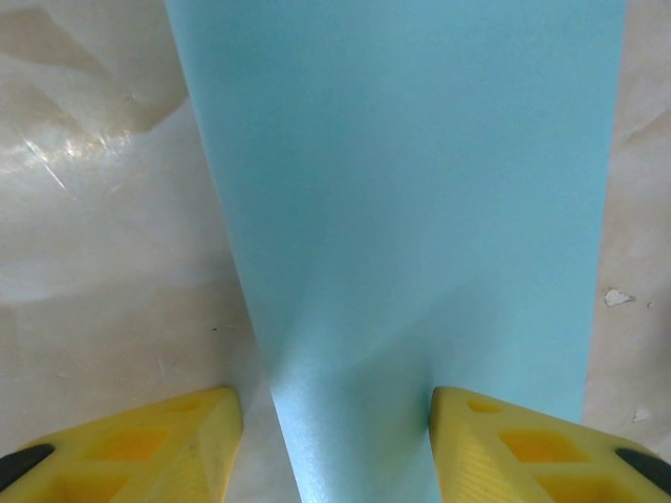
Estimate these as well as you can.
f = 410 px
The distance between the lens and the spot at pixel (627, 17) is 3 inches.
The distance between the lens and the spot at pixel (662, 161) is 4 inches.
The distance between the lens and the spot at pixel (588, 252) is 4 inches.
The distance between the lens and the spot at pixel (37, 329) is 3 inches.
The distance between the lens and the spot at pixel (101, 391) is 3 inches.
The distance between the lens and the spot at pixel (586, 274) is 4 inches.
